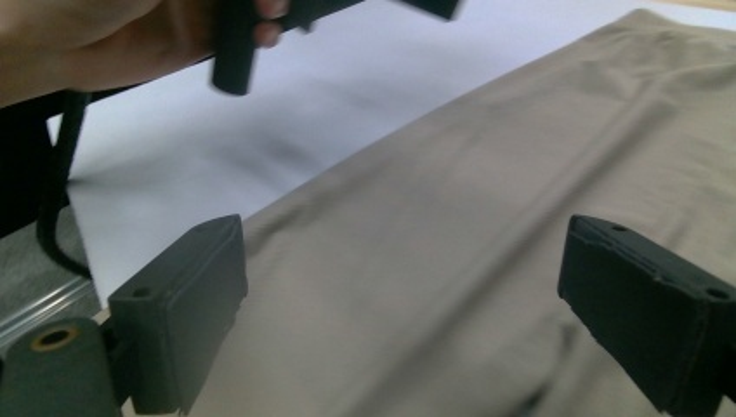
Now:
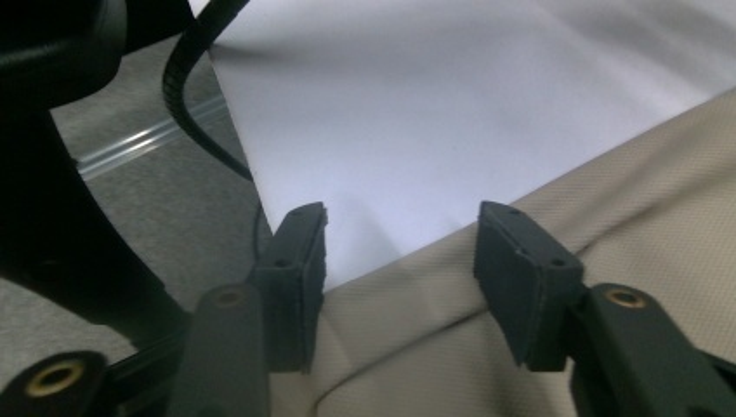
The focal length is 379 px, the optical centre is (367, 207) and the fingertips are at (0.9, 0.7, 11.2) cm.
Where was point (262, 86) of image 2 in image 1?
[116, 201]
